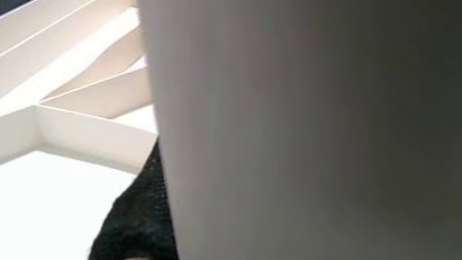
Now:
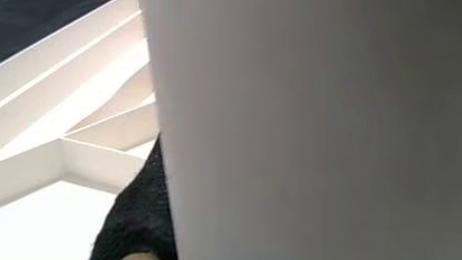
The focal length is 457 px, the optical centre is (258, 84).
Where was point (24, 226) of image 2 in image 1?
[3, 195]
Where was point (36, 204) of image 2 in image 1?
[14, 173]
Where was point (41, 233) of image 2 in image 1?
[22, 201]
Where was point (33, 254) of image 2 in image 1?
[16, 222]
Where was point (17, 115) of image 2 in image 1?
out of view
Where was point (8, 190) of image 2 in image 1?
out of view
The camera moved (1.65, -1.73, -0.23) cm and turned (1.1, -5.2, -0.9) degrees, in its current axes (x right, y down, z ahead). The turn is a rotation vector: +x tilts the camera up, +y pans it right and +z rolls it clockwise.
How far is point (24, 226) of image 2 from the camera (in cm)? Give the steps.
Same point in image 1: (3, 195)
Lens distortion: small
With the camera's turn undone = (3, 195) rotated by (-1.1, 5.2, 0.9) degrees = (52, 196)
Shift in y = 196 − 226 = -30 px
Pixels from centre = 196 − 84 = 112 px
Depth = (focal length × move down − pixels from centre × move ahead) / shift = (457 × (-1.73) − 112 × (-0.23)) / (-30) = (-790.61 − (-25.76)) / (-30) = -764.85 / (-30) = 25.5 cm
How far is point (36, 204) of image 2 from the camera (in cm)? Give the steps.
Same point in image 1: (14, 173)
Lens distortion: small
With the camera's turn undone = (14, 173) rotated by (-1.1, 5.2, 0.9) degrees = (63, 175)
Shift in y = 175 − 204 = -29 px
Pixels from centre = 175 − 84 = 91 px
Depth = (focal length × move down − pixels from centre × move ahead) / shift = (457 × (-1.73) − 91 × (-0.23)) / (-29) = (-790.61 − (-20.93)) / (-29) = -769.68 / (-29) = 26.5 cm
